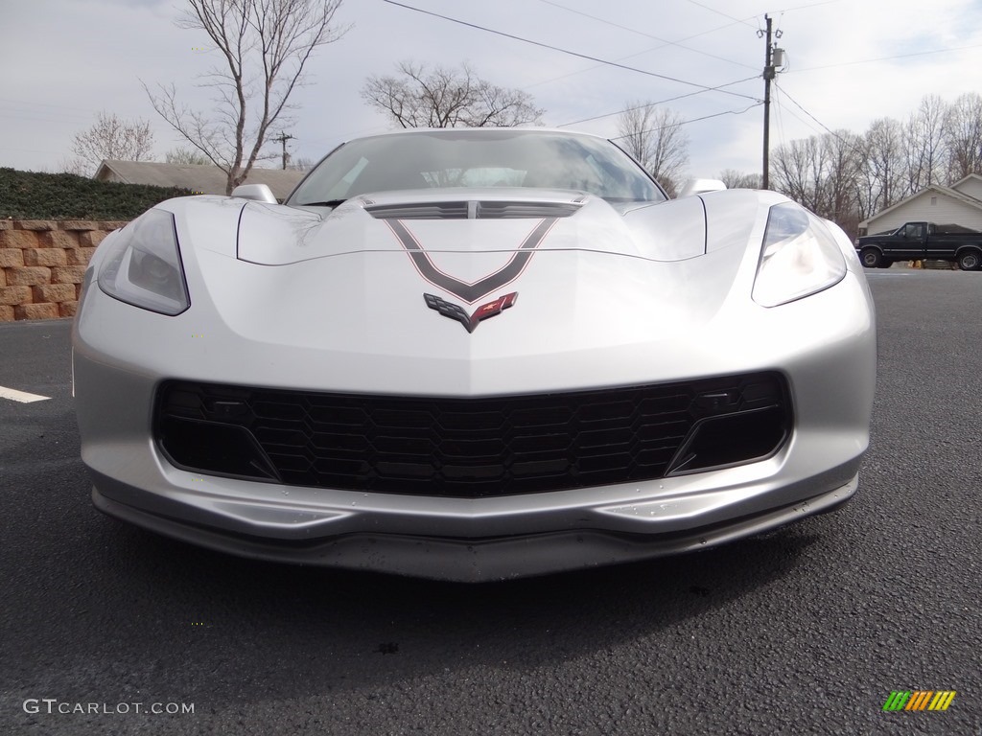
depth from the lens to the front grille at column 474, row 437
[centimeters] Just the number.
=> 229.9
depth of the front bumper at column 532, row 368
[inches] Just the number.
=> 89.2
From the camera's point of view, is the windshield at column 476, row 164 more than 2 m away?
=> Yes
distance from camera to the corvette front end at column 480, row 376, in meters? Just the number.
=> 2.246
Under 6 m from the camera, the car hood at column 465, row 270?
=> Yes
